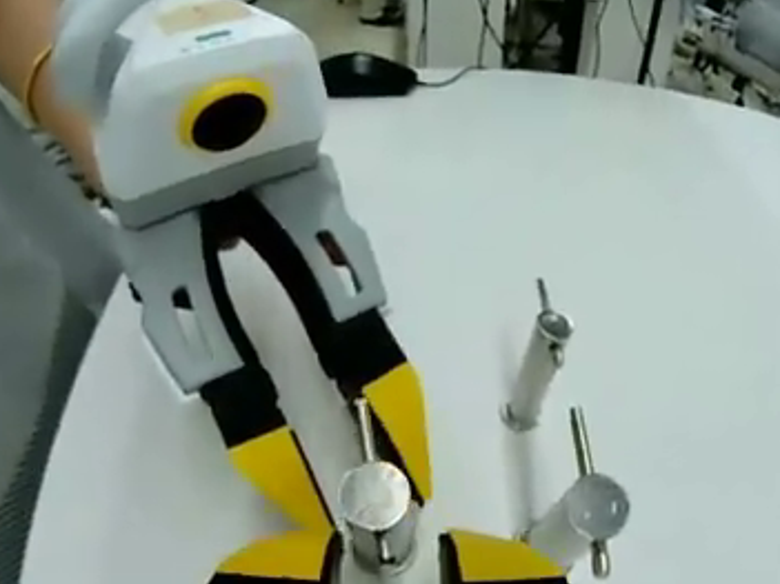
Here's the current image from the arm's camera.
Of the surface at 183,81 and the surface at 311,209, the surface at 311,209 is lower.
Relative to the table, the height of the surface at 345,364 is 5.6 cm.
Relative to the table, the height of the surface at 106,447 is 0.0 cm.
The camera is 18.1 cm above the table.
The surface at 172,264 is 8.6 cm above the table.
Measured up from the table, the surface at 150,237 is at 9.3 cm.
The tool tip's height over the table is 4.4 cm.
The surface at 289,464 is 4.9 cm above the table.
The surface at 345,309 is 6.4 cm above the table.
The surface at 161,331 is 7.6 cm above the table.
